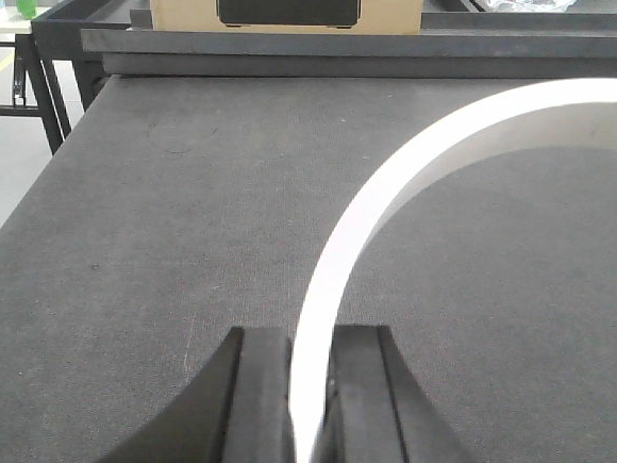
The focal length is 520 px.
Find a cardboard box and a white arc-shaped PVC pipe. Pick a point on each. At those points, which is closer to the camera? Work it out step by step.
Cardboard box: at (344, 6), depth ≈ 90.5 cm
White arc-shaped PVC pipe: at (596, 113), depth ≈ 13.2 cm
Compare the depths: 13.2 < 90.5
Closer to the camera: white arc-shaped PVC pipe
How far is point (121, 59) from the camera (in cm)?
92.7
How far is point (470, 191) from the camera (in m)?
0.66
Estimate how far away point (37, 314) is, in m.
0.48
